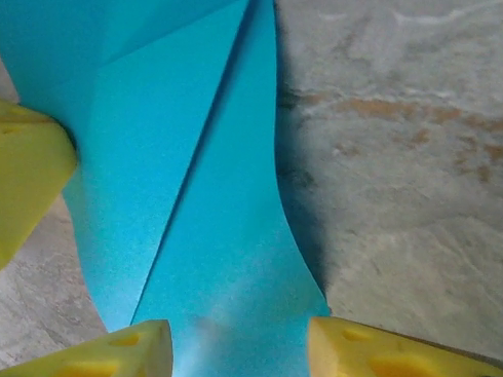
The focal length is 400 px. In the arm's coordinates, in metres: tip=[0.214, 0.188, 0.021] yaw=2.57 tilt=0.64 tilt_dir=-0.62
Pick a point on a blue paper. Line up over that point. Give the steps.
Blue paper: at (124, 36)
Where the gripper would land: (260, 319)
Error right in the picture ~ -0.037 m
Error up in the picture ~ 0.065 m
Picture right, in the arm's axes = (cos(yaw), sin(yaw)) = (cos(2.57), sin(2.57)) = (-0.841, 0.541)
Picture up, in the arm's axes = (-sin(yaw), cos(yaw)) = (-0.541, -0.841)
Move = error right * picture right + error up * picture up = -0.037 * (-0.841, 0.541) + 0.065 * (-0.541, -0.841) = (-0.004, -0.075) m
Target = tip + move = (0.214, 0.188) + (-0.004, -0.075) = (0.210, 0.113) m
Distance to move = sqrt((-0.004)**2 + (-0.075)**2) = 0.075 m
Lined up before moving (within 0.02 m)? 0.075 >= 0.02, so no
